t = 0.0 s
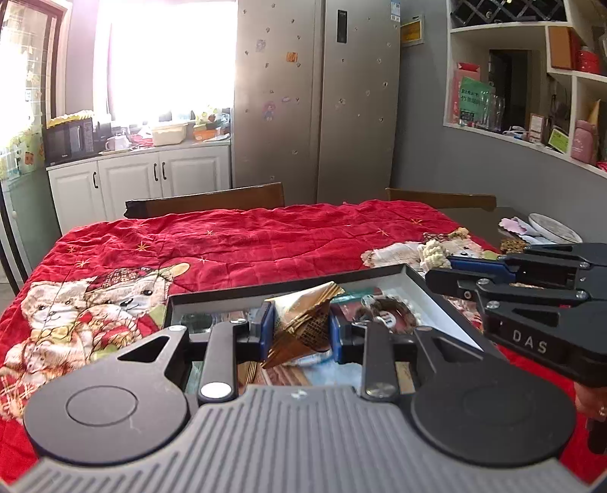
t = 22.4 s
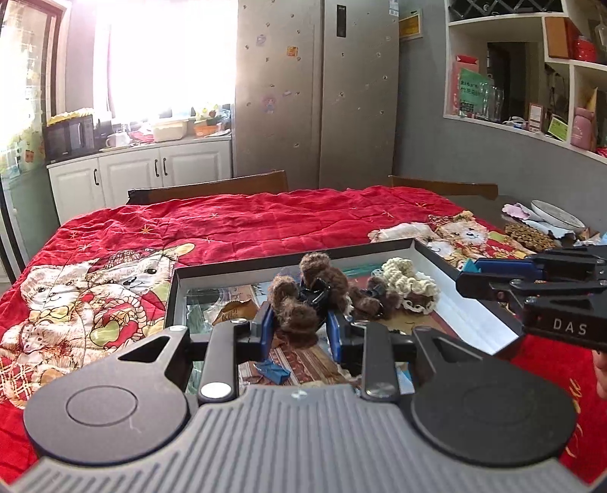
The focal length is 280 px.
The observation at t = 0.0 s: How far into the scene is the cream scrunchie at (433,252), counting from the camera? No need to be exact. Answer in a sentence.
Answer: The range from the camera to the cream scrunchie at (433,252) is 0.2 m.
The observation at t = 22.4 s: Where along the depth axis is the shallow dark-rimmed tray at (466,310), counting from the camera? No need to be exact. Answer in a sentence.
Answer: Measured from the camera, the shallow dark-rimmed tray at (466,310) is 0.3 m away.
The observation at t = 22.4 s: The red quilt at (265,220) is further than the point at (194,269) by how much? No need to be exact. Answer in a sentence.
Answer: Along the optical axis, the red quilt at (265,220) is offset behind the point at (194,269) by 0.2 m.
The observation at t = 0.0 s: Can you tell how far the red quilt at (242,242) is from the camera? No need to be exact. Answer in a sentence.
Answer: The red quilt at (242,242) has a depth from the camera of 0.5 m.
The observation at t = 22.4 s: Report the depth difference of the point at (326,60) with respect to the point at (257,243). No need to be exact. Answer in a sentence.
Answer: The point at (326,60) is more remote from the camera than the point at (257,243) by 0.8 m.
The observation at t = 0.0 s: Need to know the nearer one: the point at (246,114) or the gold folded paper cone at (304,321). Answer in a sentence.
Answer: From the camera's viewpoint, the closer of the point at (246,114) and the gold folded paper cone at (304,321) is the gold folded paper cone at (304,321).
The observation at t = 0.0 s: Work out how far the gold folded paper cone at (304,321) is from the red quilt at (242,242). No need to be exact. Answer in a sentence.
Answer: The red quilt at (242,242) lies at a distance from the gold folded paper cone at (304,321) of about 0.4 m.
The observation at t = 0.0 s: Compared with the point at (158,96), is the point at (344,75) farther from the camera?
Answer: No.
